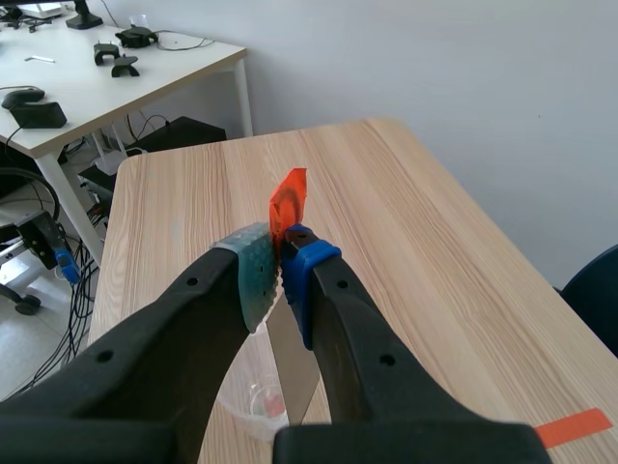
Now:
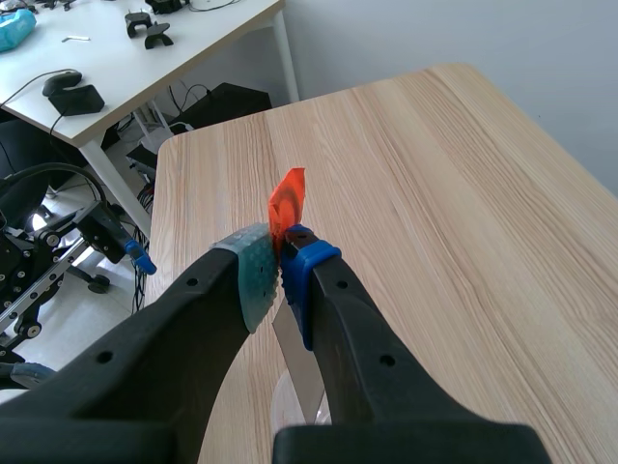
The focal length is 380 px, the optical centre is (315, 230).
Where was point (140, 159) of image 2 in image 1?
[93, 178]
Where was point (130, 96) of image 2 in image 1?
[94, 116]
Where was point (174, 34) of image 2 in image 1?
[141, 67]
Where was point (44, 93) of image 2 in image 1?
[4, 105]
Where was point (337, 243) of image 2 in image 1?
hidden
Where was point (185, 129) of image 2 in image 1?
[143, 153]
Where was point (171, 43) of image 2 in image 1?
[137, 74]
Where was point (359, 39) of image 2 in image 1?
[310, 90]
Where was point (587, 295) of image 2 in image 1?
[473, 300]
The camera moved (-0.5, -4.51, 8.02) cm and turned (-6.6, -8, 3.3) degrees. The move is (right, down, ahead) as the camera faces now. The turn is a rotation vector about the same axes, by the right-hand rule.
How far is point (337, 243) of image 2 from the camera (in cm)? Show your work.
Match in image 1: hidden, so can't triangulate
Estimated depth ≈ 48.7 cm
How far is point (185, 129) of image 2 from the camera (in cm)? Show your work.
Match in image 1: (143, 153)
Lens distortion: small
Corrected for the turn = (143, 153) rotated by (6.6, 8, -3.3) degrees = (194, 120)
Disparity in x = 194 − 185 = 9 px, too small to triangulate
Estimated depth ≈ 116.8 cm
